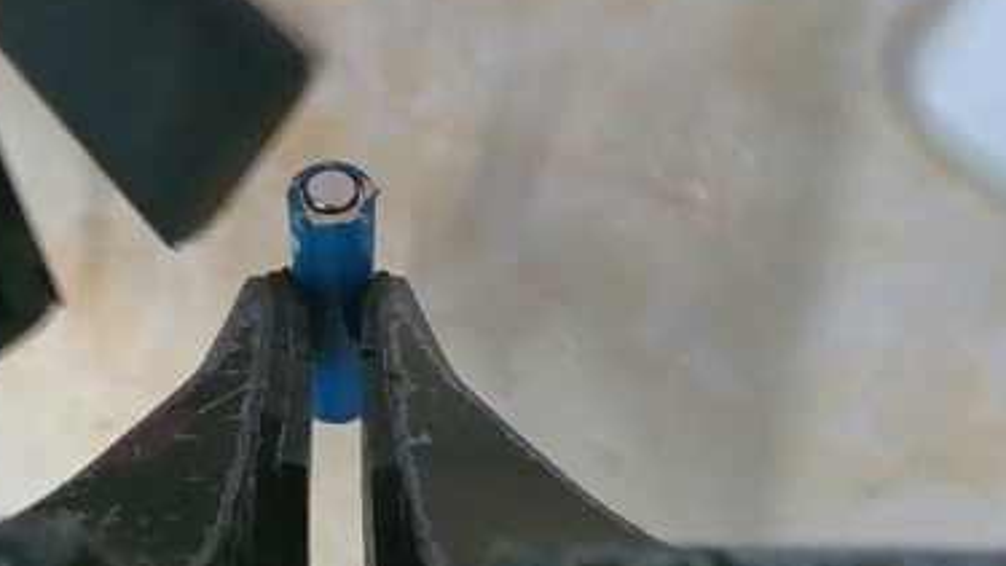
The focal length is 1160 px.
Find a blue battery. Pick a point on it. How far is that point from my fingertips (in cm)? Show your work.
Where the fingertips would meet: pixel (337, 302), depth ≈ 14.9 cm
Blue battery: pixel (331, 189), depth ≈ 14.3 cm
Forward = object depth - fingertip depth = 14.3 - 14.9 = -0.6 cm
Right of the fingertips ≈ -0.1 cm
Down from the fingertips ≈ -1.5 cm
Distance = sqrt(forward^2 + right^2 + down^2) = sqrt((-0.6)^2 + (-0.1)^2 + (-1.5)^2) = 1.6 cm
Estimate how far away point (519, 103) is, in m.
0.174
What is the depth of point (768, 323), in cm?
15.8
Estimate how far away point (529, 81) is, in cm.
17.3
